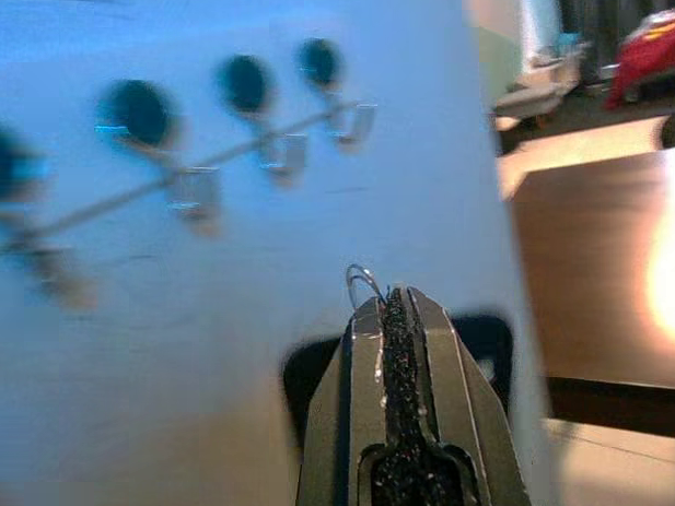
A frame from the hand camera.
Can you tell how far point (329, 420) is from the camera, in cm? about 7.1 cm
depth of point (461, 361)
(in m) about 0.077 m
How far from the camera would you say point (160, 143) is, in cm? about 14.8 cm
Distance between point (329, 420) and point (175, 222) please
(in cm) about 10.6 cm
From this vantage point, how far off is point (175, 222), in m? about 0.154 m
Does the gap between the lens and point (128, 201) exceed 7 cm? yes
